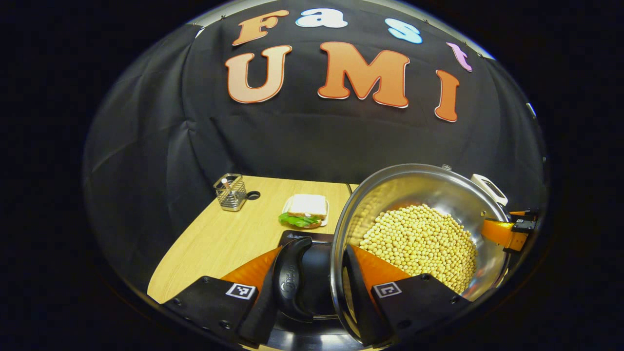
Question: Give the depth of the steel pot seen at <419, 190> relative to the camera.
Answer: Roughly 20.3 centimeters from the viewpoint.

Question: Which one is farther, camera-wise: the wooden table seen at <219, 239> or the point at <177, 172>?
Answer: Farther: the point at <177, 172>

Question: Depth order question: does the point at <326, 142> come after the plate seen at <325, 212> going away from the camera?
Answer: yes

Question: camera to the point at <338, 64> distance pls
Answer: I'd estimate 44.0 centimeters.

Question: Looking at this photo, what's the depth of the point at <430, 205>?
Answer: About 20.3 centimeters from the camera.

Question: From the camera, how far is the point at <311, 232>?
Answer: The depth is 41.3 centimeters.

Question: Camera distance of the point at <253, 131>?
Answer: Estimated at 66.0 centimeters.

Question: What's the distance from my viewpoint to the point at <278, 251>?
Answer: Somewhere near 12.5 centimeters.

